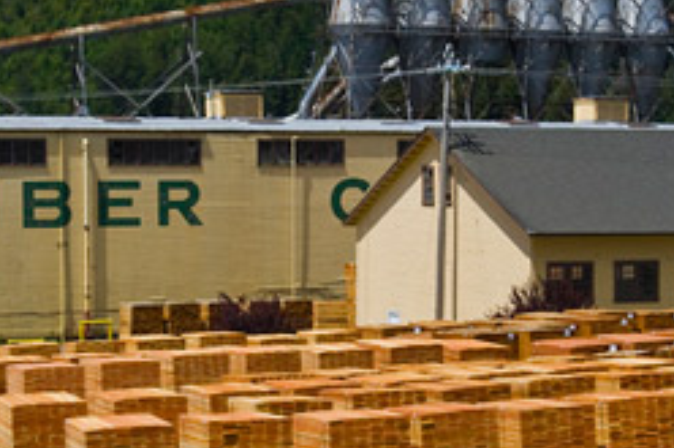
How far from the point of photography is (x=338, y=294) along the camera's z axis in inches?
2343

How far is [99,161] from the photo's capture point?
181ft

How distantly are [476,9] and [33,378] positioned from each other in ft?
192

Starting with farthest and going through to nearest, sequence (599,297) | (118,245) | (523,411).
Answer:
(118,245) → (599,297) → (523,411)

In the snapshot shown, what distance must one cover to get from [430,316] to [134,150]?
14.2m

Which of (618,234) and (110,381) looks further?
(618,234)

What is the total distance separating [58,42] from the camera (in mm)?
77544

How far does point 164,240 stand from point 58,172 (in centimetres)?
444

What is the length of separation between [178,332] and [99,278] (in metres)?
9.11

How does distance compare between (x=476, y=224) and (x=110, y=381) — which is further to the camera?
(x=476, y=224)

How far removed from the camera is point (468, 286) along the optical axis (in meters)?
46.0

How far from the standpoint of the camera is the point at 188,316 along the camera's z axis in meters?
47.7

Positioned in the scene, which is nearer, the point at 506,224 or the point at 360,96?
the point at 506,224

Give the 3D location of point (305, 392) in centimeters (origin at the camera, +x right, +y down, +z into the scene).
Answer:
(-41, 219, 2046)

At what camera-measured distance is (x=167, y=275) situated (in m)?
56.1

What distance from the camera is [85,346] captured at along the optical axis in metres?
32.4

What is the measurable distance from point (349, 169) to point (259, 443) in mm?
42906

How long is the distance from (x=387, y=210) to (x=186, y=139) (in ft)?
32.6

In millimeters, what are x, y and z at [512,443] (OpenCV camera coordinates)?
(1860, 2334, 16662)

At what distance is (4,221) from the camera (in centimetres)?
5424

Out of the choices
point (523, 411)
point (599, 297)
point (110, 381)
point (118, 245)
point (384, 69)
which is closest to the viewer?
point (523, 411)

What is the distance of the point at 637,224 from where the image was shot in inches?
1756

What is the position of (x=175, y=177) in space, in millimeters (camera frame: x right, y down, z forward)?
(-5733, -1628, 56290)
